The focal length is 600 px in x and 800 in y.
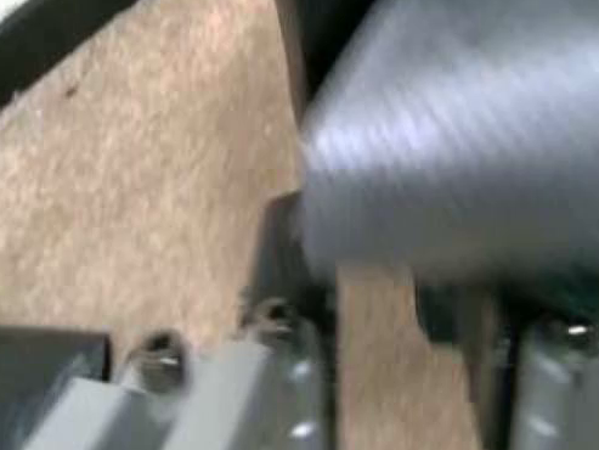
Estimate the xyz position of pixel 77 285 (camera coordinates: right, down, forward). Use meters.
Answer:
(-0.157, 0.032, 0.435)

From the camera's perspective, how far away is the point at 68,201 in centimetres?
46.1

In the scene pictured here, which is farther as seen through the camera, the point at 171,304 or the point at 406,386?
the point at 171,304

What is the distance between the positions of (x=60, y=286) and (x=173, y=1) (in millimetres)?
191

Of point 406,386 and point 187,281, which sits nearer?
point 406,386

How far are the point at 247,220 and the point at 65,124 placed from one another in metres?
0.18

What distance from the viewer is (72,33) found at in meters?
0.50

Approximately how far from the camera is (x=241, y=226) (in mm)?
409

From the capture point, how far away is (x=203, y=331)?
0.39 metres

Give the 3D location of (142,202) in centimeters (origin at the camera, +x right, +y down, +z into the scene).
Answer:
(-11.3, -1.2, 44.0)

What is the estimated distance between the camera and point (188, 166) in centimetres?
43.8

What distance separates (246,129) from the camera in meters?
0.43

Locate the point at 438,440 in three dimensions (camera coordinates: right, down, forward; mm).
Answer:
(72, 84, 309)

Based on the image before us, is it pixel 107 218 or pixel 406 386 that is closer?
pixel 406 386

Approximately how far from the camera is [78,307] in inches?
16.86

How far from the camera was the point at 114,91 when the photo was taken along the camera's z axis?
48.2cm

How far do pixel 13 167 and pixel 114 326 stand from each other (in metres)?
0.15

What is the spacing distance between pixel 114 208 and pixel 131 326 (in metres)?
0.07

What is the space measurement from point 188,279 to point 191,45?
149mm

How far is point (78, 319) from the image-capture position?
1.395ft

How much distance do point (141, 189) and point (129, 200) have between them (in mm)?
11
